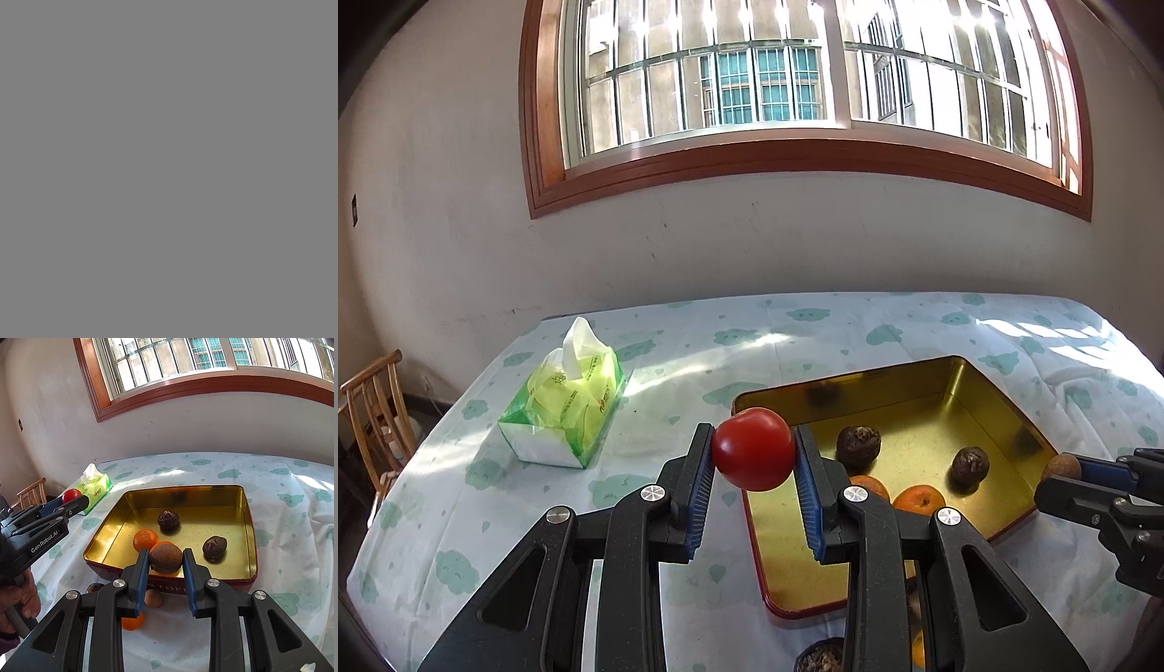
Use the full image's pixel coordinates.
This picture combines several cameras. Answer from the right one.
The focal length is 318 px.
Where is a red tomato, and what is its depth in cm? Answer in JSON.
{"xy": [754, 456], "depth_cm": 10.1}
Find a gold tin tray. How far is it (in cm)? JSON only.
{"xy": [1004, 408], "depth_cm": 21.5}
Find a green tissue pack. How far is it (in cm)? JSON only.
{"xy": [565, 408], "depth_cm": 24.9}
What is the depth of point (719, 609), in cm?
14.7
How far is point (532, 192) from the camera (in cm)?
57.3
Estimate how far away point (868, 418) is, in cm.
28.5
